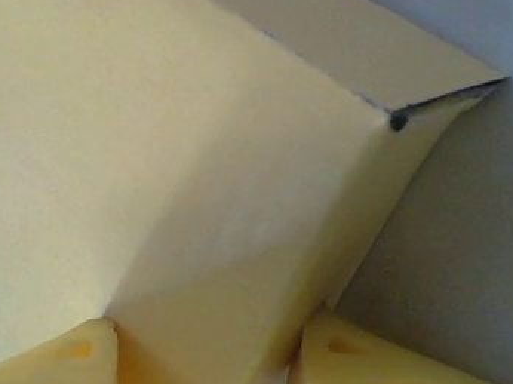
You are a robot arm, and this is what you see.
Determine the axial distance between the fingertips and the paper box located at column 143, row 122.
0.2 in along the approach axis.
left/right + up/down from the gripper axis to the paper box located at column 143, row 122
Shift 0.3 in to the left and 1.5 in up.
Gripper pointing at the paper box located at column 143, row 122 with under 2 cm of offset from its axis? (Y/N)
N
